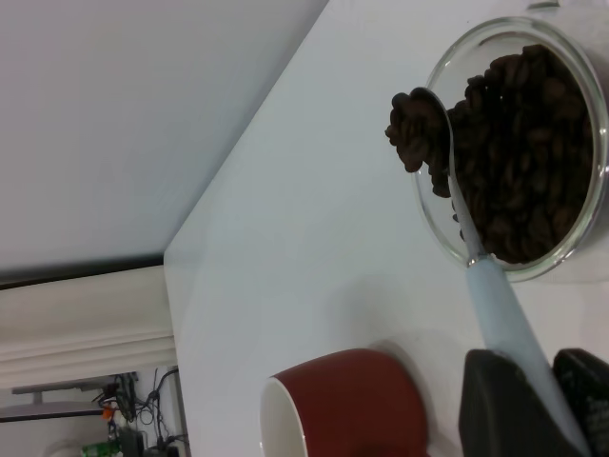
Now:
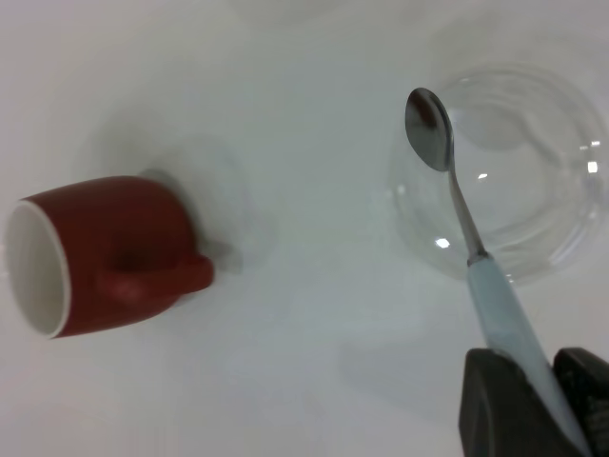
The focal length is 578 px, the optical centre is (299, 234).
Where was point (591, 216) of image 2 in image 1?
out of view
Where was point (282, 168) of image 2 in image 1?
hidden
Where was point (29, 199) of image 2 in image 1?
[278, 376]
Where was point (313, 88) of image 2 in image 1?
[575, 343]
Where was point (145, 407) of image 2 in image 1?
out of view
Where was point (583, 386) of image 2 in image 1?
on the gripper
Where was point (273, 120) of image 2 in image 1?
hidden
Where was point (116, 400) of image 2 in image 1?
out of view
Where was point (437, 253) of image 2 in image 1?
out of view
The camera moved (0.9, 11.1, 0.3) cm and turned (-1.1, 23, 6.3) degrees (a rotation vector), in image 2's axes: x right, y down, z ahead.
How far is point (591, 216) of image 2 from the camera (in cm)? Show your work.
Match in image 1: out of view, so can't triangulate
Depth by eye ≈ 22.2 cm
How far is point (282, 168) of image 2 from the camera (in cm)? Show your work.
Match in image 1: hidden, so can't triangulate
Depth by eye ≈ 31.8 cm
